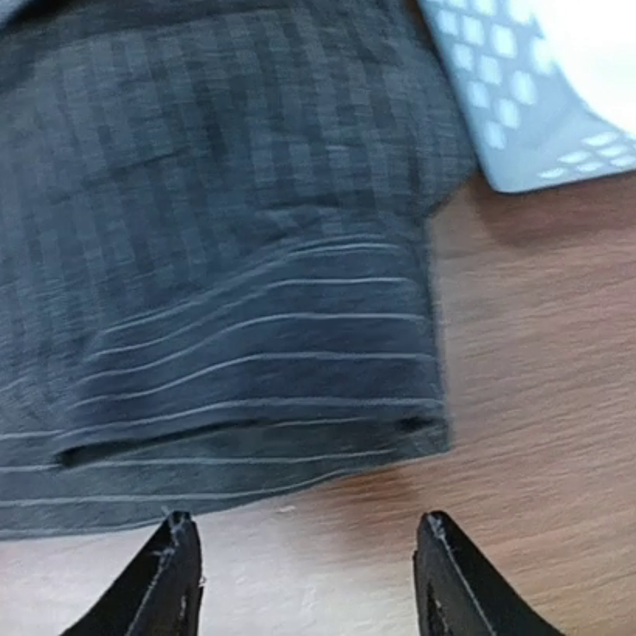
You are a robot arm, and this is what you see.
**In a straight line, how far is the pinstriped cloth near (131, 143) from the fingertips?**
Approx. 13.9cm

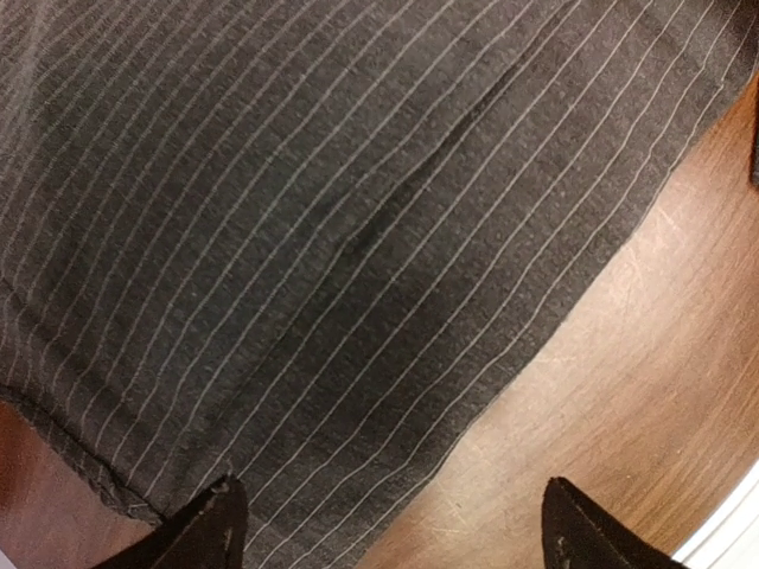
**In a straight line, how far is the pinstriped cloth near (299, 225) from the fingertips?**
Approx. 9.4cm

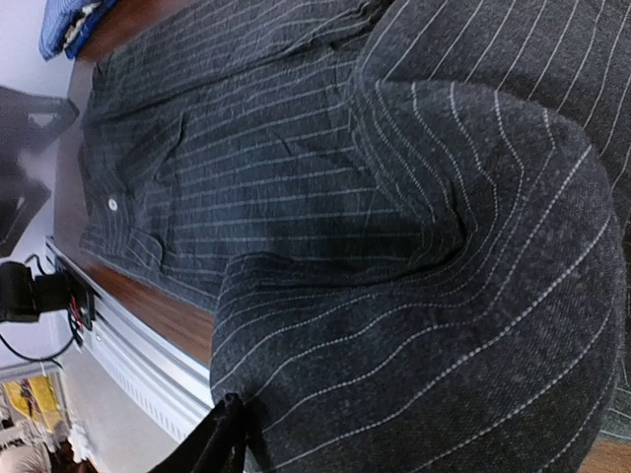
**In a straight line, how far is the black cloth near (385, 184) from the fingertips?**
Approx. 10.5cm

